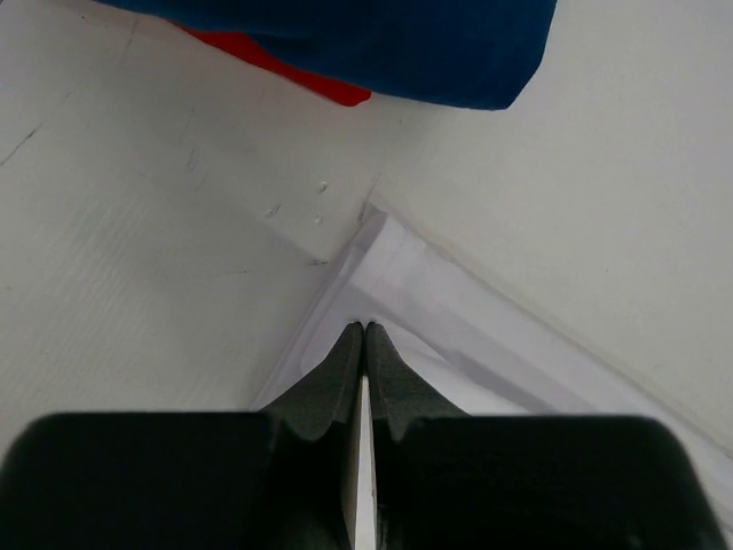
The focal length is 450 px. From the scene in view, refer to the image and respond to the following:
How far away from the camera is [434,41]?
12.9 centimetres

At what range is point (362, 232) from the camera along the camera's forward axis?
19.4 centimetres

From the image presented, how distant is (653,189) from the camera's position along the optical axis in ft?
0.767

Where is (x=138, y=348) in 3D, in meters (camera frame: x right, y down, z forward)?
(-0.091, 0.026, 0.175)

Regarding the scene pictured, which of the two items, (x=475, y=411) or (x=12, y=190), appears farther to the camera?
(x=475, y=411)

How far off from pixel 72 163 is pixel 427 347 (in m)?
0.160

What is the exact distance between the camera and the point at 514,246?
215 mm

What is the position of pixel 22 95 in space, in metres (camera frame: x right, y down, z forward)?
(-0.123, -0.066, 0.158)

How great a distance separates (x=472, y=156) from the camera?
0.205 m

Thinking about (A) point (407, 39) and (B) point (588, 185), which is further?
(B) point (588, 185)

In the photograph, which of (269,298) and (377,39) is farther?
(269,298)

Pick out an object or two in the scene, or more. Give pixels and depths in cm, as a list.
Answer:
- blue t-shirt (378,39): 12.5 cm

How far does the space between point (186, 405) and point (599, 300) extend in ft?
0.668

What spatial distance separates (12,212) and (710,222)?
1.081ft

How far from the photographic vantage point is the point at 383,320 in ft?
0.655

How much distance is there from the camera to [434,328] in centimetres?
20.6

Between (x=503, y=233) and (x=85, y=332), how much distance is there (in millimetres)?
182

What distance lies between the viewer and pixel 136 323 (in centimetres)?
17.4
